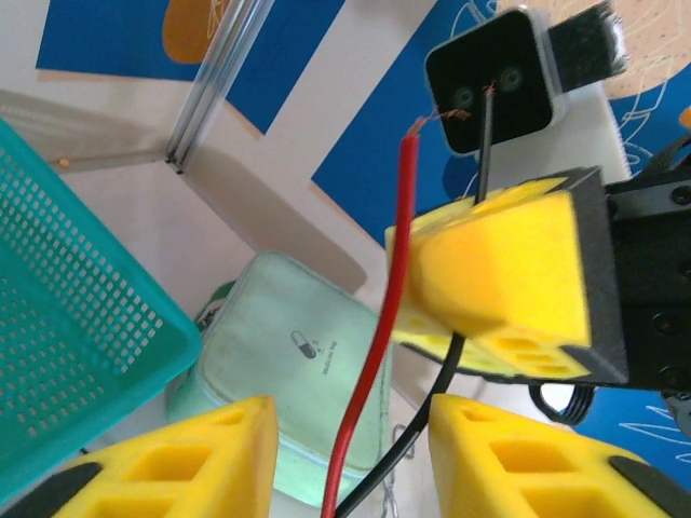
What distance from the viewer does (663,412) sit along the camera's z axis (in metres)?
0.590

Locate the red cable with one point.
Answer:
(385,328)

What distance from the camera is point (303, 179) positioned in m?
0.714

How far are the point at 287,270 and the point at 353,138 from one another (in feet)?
0.791

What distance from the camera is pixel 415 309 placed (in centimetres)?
8.8

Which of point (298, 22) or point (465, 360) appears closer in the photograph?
point (465, 360)

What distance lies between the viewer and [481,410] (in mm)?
82

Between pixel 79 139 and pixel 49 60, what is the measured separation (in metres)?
0.136

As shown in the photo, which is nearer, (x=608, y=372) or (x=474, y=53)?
(x=608, y=372)

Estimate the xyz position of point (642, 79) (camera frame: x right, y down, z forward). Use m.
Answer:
(0.347, -0.209, 0.491)

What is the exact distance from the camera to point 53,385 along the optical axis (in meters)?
0.386

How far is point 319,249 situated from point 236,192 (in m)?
0.188

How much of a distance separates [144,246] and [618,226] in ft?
1.850

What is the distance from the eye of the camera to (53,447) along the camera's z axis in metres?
0.270

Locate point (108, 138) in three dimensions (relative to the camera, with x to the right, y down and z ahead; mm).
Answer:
(-366, -184, 648)

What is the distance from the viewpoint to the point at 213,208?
0.743 m

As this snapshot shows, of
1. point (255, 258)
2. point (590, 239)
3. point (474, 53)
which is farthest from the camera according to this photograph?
point (255, 258)

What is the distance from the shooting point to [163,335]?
0.394 meters
